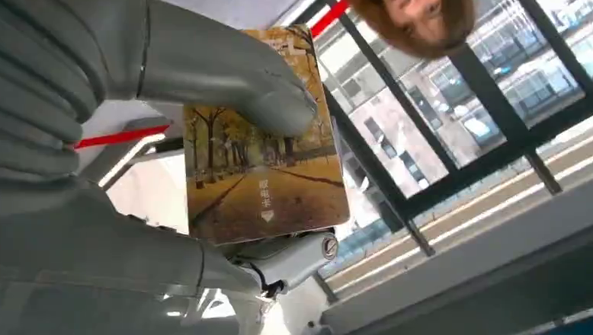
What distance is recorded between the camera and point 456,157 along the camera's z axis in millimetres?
3247

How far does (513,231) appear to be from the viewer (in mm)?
2743

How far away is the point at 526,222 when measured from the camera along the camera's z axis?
269.3cm

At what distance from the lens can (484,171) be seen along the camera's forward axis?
3123mm

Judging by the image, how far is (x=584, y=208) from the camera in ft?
8.232

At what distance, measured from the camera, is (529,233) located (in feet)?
8.832

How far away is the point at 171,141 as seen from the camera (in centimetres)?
124.7

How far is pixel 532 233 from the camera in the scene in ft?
8.796
